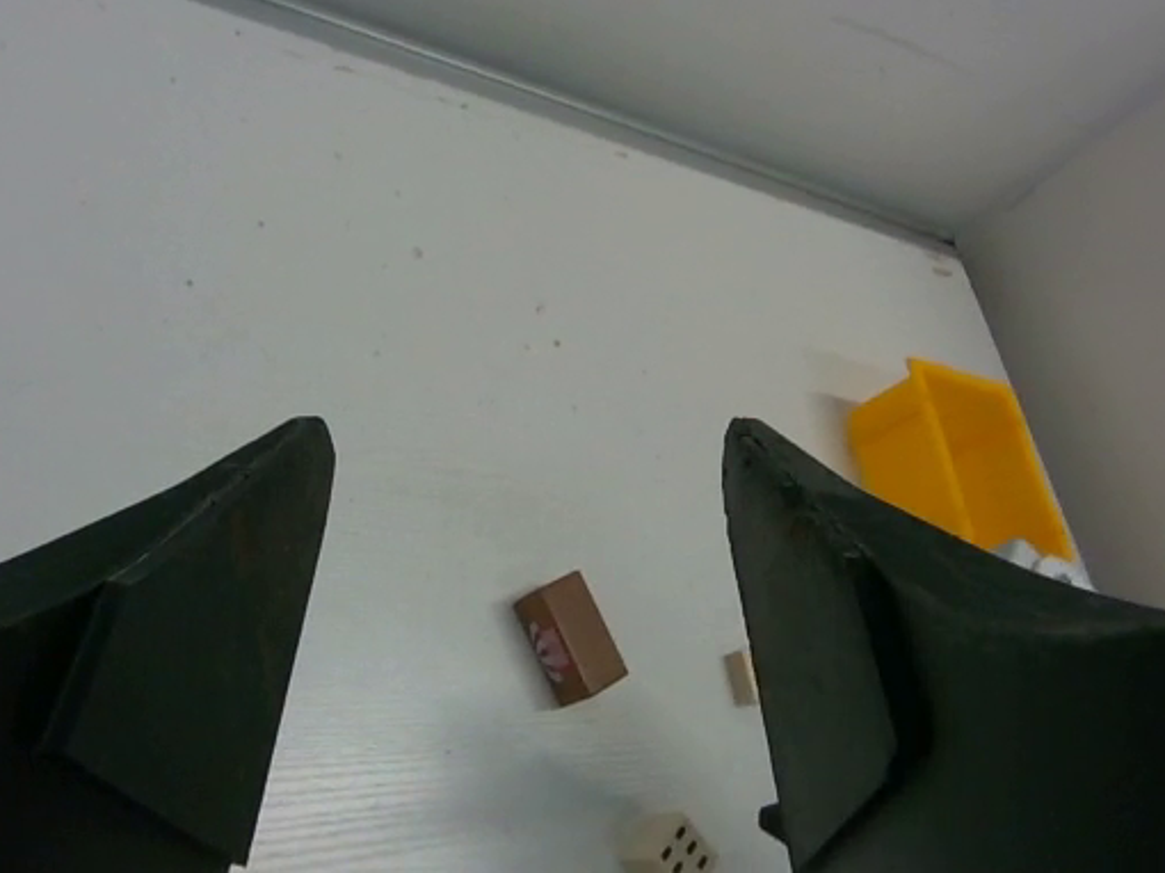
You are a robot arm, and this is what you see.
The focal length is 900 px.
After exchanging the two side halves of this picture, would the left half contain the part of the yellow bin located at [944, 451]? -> yes
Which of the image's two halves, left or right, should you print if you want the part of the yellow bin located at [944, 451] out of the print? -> left
